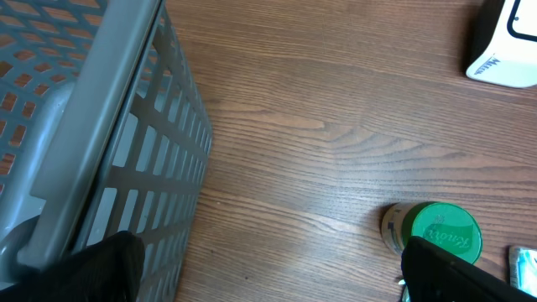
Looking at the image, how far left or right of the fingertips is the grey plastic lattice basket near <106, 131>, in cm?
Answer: 5.0 centimeters to the left.
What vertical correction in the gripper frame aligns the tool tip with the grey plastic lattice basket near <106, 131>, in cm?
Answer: 4.0 centimeters up.
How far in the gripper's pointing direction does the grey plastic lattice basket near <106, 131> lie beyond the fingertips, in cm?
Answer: 0.9 centimeters.
